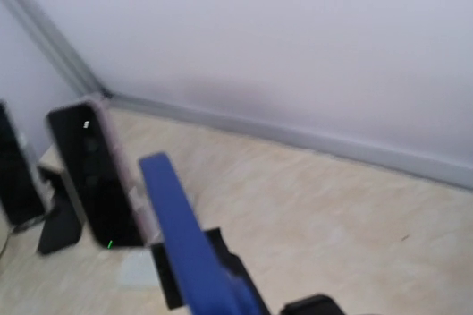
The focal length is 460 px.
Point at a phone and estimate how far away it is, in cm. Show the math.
Pixel: (102, 190)
Edges: (67, 106), (129, 246)
Span in pixels = √((129 − 67)² + (246 − 106)²) = 153 px
True span ≈ 14.2 cm
Distance = focal length × true span / span in pixels = 460 × 14.2 / 153 = 42.7 cm
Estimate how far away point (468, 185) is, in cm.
39.3
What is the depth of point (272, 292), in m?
0.392
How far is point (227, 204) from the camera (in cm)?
47.7
